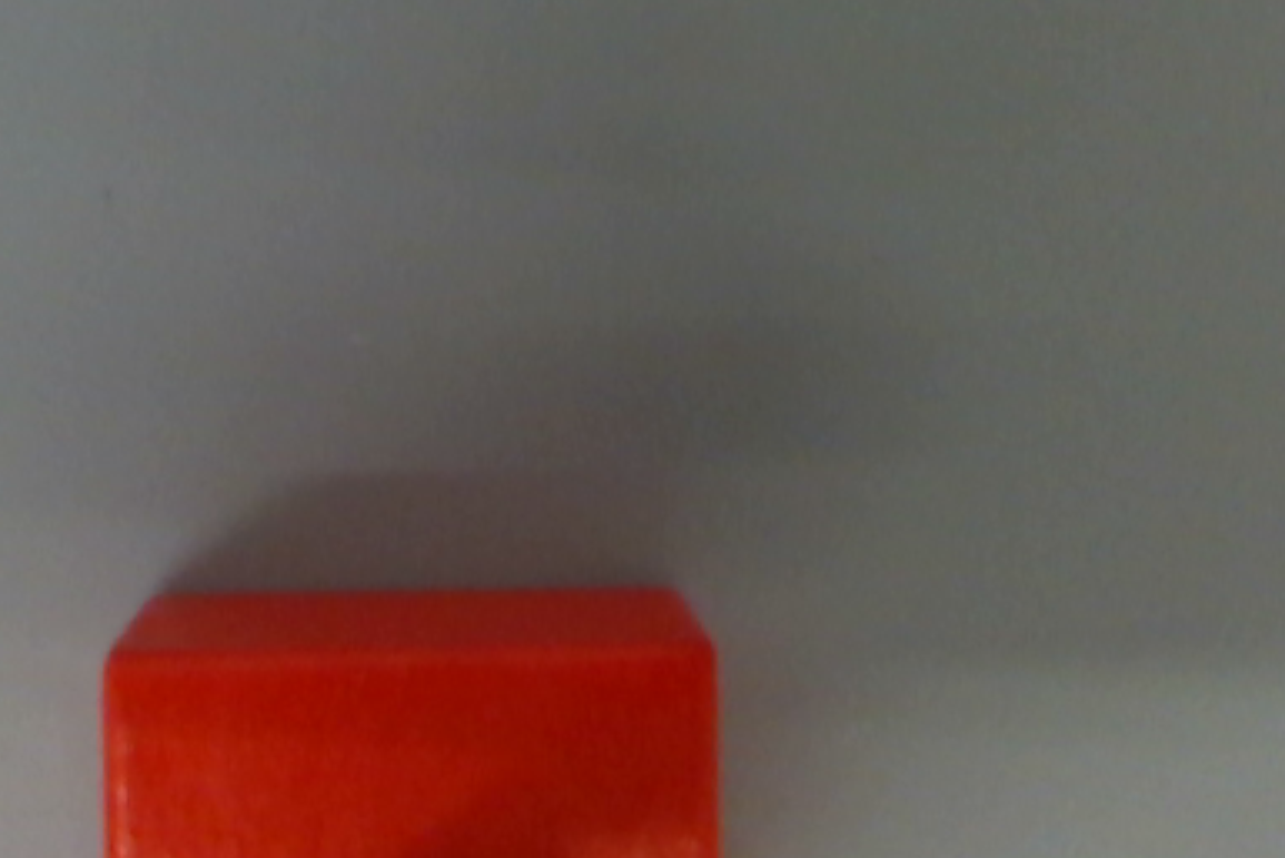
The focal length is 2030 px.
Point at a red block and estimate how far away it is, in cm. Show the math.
Position in the image: (448, 772)
Edge pixels: (109, 848), (717, 838)
Size in pixels = √((717 − 109)² + (848 − 838)²) = 608 px
True size ≈ 4.3 cm
Depth = focal length × true size / size in pixels = 2030 × 4.3 / 608 = 14.4 cm
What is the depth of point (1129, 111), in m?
0.164
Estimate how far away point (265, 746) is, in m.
0.145
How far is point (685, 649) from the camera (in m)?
0.147
